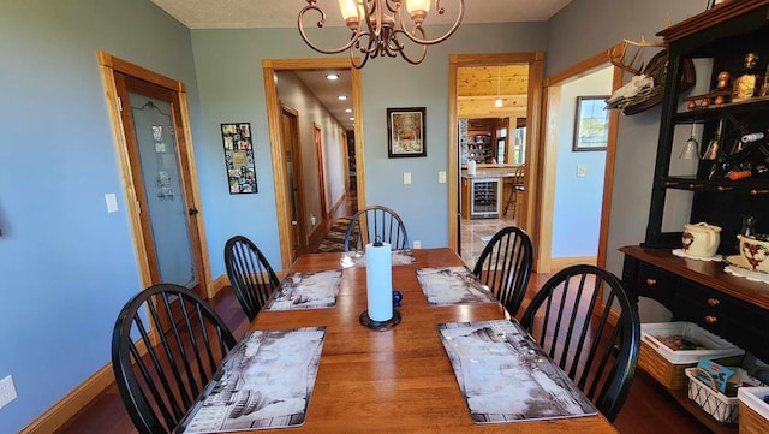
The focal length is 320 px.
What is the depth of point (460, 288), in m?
1.457
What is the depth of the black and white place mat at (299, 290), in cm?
147.1
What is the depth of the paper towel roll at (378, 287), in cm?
109.4
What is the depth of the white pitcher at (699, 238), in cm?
159.0
